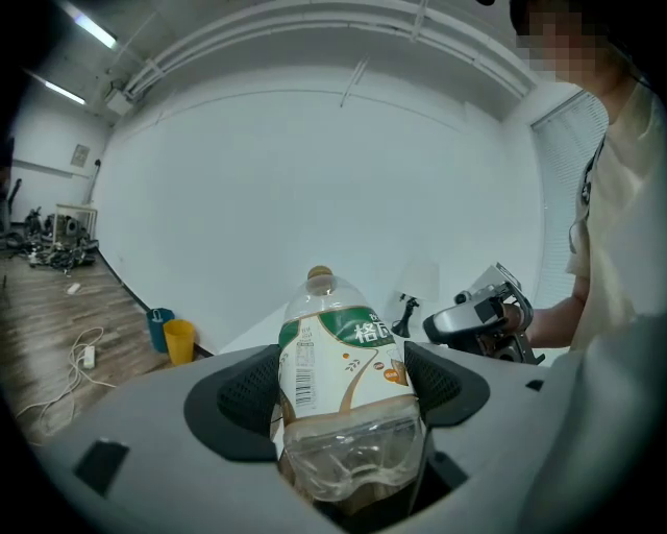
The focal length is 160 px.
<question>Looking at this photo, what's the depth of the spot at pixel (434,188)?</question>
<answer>around 81.1 cm</answer>
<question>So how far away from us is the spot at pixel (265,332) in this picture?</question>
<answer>around 90.4 cm</answer>
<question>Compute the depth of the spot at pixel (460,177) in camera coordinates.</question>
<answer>around 79.2 cm</answer>
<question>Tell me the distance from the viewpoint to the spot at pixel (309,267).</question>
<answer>around 87.6 cm</answer>
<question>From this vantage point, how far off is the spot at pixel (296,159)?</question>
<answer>around 85.7 cm</answer>
